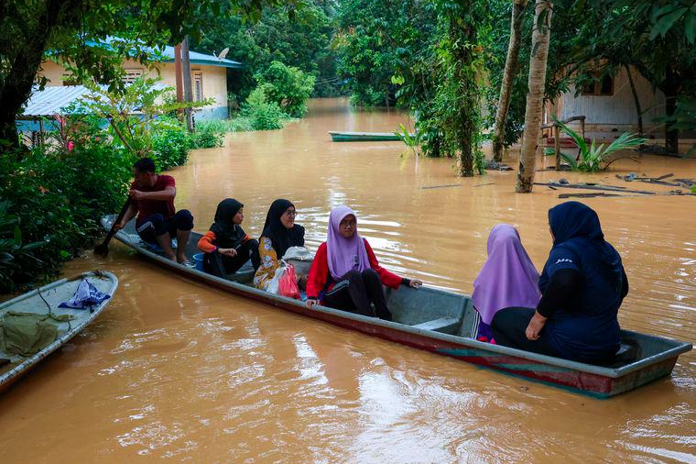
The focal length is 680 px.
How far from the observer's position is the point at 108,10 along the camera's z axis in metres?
10.0

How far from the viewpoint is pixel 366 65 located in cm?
4234

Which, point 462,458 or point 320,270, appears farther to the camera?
point 320,270

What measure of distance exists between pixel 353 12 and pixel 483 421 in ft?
115

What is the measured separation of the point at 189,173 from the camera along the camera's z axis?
16729 mm

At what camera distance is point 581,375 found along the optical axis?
4.33 m

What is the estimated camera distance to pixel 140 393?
4852 mm

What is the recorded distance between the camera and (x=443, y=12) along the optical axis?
1359cm

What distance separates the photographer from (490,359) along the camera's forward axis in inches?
188

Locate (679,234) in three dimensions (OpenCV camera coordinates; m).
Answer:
(4.31, 0.03, 8.85)

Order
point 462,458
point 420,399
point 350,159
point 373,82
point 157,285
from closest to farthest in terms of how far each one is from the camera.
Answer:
point 462,458 → point 420,399 → point 157,285 → point 350,159 → point 373,82

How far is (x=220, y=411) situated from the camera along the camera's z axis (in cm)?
456

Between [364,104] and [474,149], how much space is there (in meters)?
34.9

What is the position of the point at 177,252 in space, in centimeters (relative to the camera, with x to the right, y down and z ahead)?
(-198, 24, 793)

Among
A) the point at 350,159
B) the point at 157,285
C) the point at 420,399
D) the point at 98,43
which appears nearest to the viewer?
the point at 420,399

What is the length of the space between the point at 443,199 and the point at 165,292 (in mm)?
6250

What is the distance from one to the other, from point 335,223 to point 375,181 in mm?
9109

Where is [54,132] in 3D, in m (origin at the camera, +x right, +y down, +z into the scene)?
(-4.94, -1.67, 11.55)

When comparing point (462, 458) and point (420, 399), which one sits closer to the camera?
point (462, 458)

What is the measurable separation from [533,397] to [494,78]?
44.7ft

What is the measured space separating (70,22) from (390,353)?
6142 mm

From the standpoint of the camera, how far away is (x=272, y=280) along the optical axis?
252 inches
